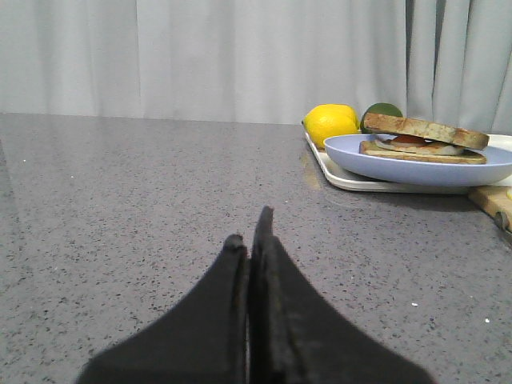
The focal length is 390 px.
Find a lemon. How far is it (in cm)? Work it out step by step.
Location: (330, 123)
Edges: (308, 134), (354, 111)
Apparent size = √((354 − 308)² + (134 − 111)²) = 51 px
Actual size ≈ 8.4 cm
Distance = focal length × actual size / apparent size = 390 × 8.4 / 51 = 64.2 cm
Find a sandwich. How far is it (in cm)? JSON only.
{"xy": [420, 153], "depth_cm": 46.4}
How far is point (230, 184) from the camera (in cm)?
45.9
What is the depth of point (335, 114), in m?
0.597
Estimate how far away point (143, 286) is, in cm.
27.2
